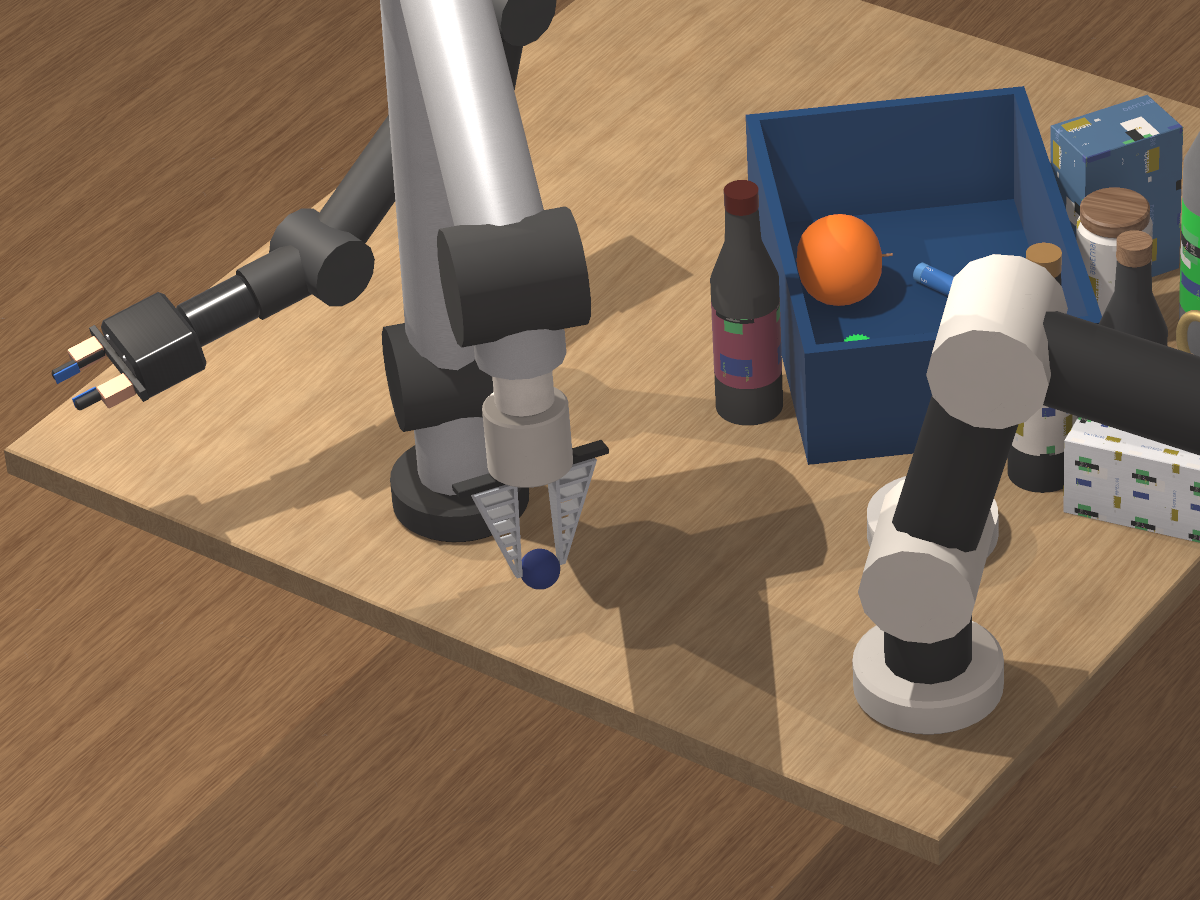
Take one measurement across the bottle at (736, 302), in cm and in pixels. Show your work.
Physical size ≈ 5.9 cm
Edges: (711, 304), (779, 301)
Size in the image = √((779 - 711)² + (304 - 301)²) = 68 px
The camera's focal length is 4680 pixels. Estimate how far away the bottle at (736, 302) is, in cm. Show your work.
Distance = focal length × physical size / size in the image = 4680 × 5.9 / 68 = 406.1 cm
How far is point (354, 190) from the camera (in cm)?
396.1
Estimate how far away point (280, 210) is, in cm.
572.2
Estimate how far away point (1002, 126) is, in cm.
433.6
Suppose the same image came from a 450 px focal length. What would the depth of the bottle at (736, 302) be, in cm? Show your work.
Distance = focal length × physical size / size in the image = 450 × 5.9 / 68 = 39.0 cm
